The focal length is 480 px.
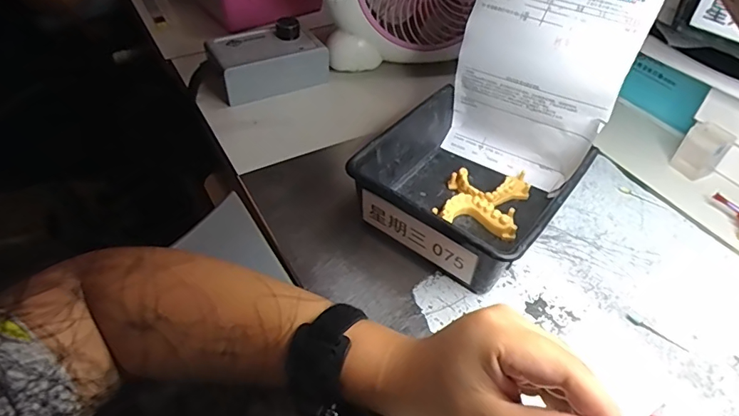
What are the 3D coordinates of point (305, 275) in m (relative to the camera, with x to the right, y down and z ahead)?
(-0.054, 0.057, 0.411)

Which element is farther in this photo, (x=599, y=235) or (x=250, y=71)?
(x=250, y=71)

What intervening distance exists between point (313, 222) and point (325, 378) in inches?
7.46

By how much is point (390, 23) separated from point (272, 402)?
47.6 cm

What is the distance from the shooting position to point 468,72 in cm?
48.1

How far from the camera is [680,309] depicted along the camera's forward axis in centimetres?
40.0

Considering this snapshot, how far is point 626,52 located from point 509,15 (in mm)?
106

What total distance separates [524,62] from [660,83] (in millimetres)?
265

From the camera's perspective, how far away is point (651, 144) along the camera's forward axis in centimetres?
55.6

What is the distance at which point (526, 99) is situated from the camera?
18.14 inches

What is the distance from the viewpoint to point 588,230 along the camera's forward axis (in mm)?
461

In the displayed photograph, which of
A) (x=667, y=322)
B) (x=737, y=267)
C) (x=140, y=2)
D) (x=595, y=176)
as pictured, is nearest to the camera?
(x=667, y=322)

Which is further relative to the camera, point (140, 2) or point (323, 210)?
point (140, 2)

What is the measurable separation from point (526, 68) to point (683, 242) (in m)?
0.222

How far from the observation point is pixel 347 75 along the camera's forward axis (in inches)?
25.14

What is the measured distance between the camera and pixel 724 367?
365 mm

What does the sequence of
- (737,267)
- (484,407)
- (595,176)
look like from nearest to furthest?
(484,407) → (737,267) → (595,176)

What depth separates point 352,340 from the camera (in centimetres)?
29.7

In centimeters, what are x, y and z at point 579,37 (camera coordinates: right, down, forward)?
(17.9, -14.5, 41.3)

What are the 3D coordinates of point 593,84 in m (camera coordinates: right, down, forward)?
(0.192, -0.105, 0.413)

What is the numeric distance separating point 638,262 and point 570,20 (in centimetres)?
22.3

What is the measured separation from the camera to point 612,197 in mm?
497

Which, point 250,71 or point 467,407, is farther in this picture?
point 250,71
